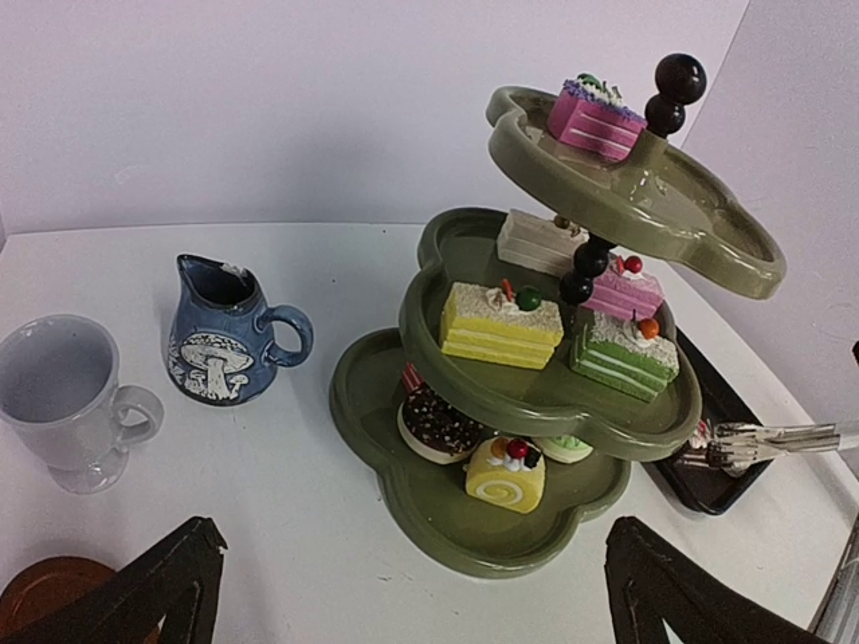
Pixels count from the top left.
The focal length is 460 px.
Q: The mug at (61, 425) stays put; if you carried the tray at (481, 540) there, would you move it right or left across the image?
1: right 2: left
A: 2: left
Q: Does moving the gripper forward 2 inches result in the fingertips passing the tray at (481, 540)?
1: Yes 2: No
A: 2: No
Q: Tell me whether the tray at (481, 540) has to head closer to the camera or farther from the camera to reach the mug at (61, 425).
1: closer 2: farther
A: 1: closer
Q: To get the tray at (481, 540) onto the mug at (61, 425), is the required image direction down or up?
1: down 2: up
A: 2: up
